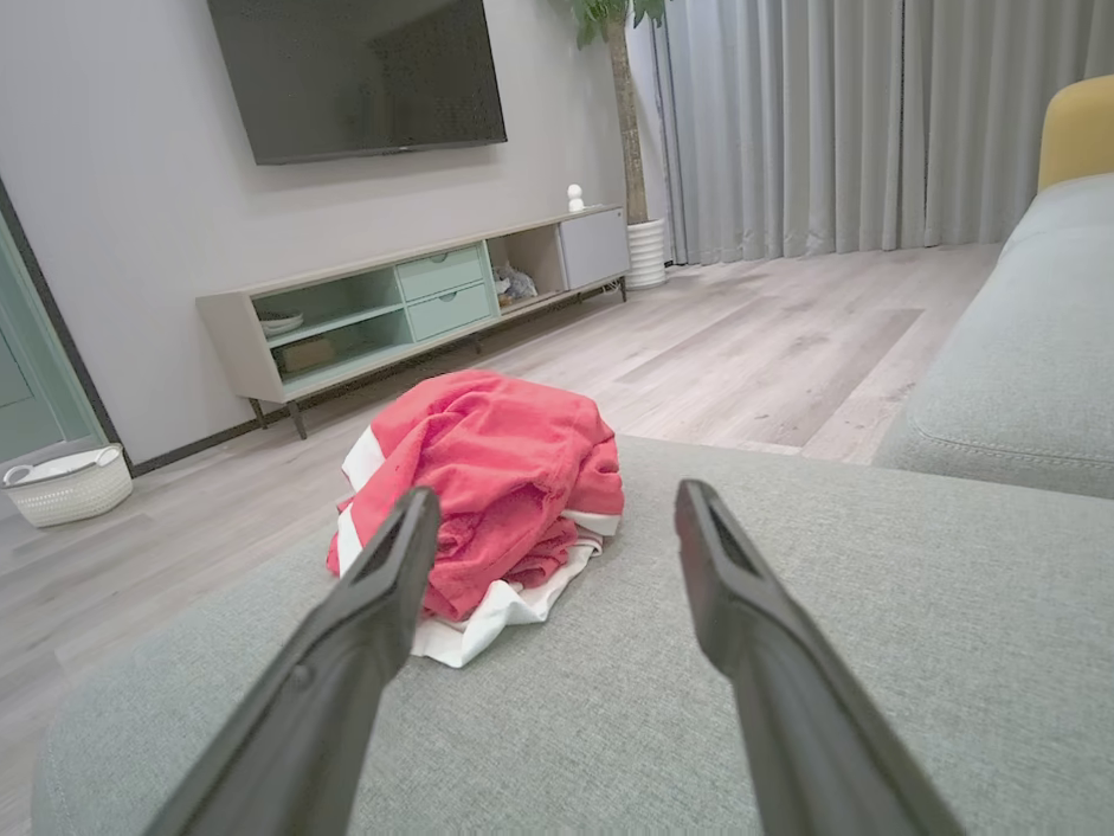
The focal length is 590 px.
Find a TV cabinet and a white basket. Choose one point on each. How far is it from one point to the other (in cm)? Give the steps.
TV cabinet: pixel (404, 304), depth ≈ 219.5 cm
White basket: pixel (63, 482), depth ≈ 166.0 cm
Gap in the image plane ≈ 107.8 cm
Depth gap = 219.5 - 166.0 = 53.5 cm
Straight-line distance = sqrt(gap in the image plane^2 + depth gap^2) = sqrt(107.8^2 + 53.5^2) = 120.3 cm
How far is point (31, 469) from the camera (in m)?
1.733
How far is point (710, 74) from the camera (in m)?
3.431
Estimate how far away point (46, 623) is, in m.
1.227
